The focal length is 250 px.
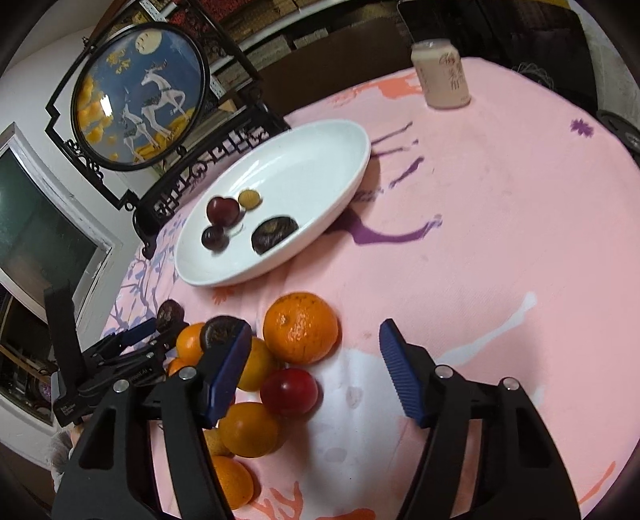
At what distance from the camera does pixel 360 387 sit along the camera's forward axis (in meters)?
0.121

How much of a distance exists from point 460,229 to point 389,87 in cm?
36.8

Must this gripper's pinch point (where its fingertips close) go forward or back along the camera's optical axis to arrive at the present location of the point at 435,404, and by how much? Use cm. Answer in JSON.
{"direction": "back", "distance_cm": 6.8}

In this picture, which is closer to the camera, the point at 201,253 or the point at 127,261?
the point at 201,253

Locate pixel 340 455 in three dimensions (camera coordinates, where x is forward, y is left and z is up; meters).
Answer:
(0.102, -0.013, -0.105)

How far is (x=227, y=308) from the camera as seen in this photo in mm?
213

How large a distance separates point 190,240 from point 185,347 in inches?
6.55

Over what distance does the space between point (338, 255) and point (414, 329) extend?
0.082m

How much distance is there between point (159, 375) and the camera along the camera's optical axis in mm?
152

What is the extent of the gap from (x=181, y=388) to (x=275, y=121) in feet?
1.381

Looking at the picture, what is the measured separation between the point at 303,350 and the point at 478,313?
0.099 meters

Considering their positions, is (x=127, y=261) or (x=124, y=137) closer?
(x=124, y=137)

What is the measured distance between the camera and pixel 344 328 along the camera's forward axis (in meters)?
0.149

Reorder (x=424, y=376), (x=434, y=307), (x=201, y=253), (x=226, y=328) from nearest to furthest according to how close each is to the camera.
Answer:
(x=424, y=376) → (x=434, y=307) → (x=226, y=328) → (x=201, y=253)

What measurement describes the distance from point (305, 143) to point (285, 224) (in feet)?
0.563

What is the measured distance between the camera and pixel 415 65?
8.53 inches

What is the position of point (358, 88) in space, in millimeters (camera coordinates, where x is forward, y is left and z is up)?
(418, -87, 362)

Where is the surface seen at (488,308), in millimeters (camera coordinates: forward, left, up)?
(109, -94, -26)

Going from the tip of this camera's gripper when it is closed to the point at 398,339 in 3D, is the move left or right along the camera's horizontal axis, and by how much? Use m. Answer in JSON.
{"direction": "right", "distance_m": 0.032}

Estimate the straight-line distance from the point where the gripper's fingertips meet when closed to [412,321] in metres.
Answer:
0.053

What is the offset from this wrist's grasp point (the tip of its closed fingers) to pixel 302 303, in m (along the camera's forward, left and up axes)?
(0.009, 0.009, 0.013)

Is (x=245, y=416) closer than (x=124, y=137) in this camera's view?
Yes

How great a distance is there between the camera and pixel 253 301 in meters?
0.201

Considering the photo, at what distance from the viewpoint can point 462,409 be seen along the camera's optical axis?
5.3 centimetres

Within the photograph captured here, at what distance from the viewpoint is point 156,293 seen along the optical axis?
313 millimetres

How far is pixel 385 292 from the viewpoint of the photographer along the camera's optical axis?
0.149m

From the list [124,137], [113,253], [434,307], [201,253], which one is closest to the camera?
[434,307]
